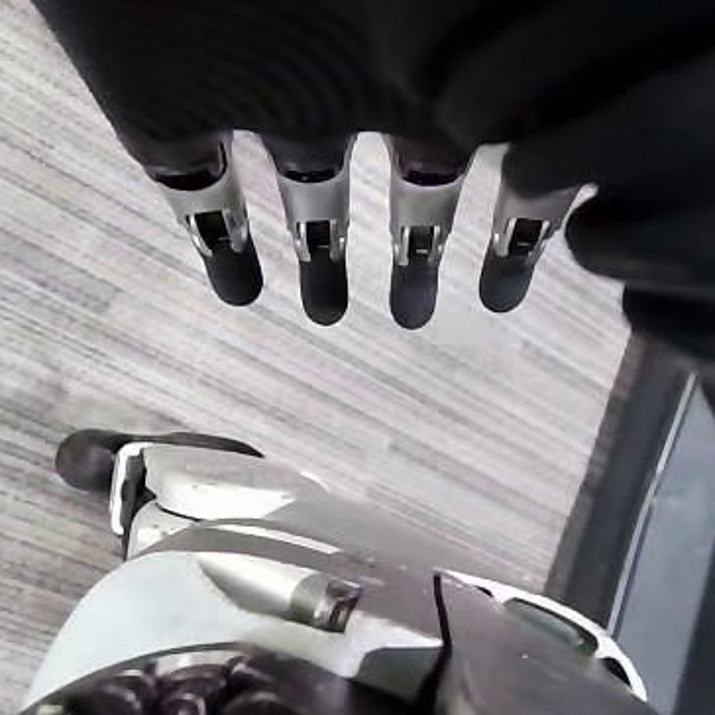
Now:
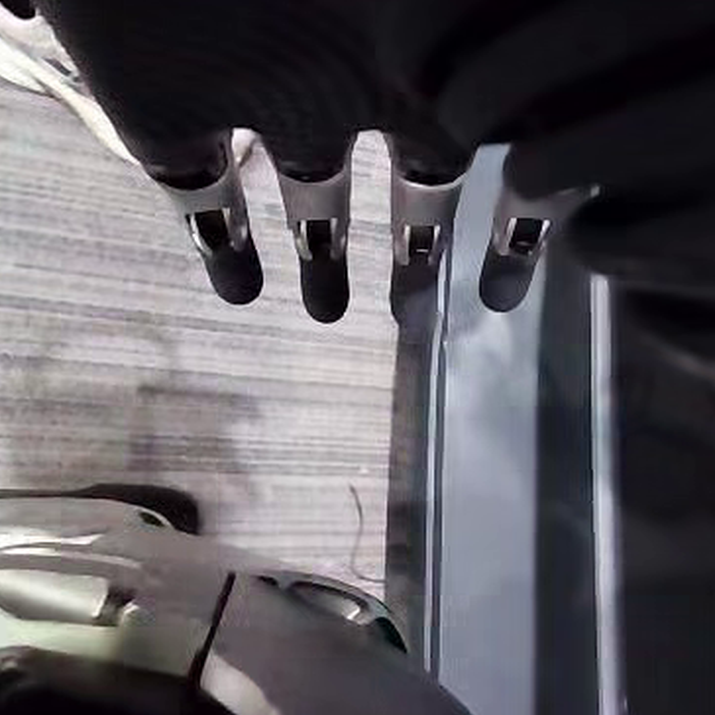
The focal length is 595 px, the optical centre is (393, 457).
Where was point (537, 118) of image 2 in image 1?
on the gripper
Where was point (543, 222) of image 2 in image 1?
on the gripper
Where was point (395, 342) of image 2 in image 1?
[583, 481]
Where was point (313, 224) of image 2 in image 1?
on the gripper
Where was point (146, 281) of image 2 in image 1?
[426, 368]
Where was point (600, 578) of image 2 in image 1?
out of view
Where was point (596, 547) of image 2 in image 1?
out of view
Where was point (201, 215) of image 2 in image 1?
on the gripper
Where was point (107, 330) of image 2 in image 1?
[386, 394]
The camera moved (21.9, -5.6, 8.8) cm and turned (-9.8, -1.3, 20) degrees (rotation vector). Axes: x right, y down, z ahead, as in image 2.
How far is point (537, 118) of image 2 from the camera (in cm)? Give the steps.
Same point in image 1: it moves with the camera, so can't triangulate
Depth ≈ 6.3 cm
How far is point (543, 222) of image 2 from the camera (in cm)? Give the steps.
Same point in image 1: it moves with the camera, so can't triangulate
Depth ≈ 12.6 cm
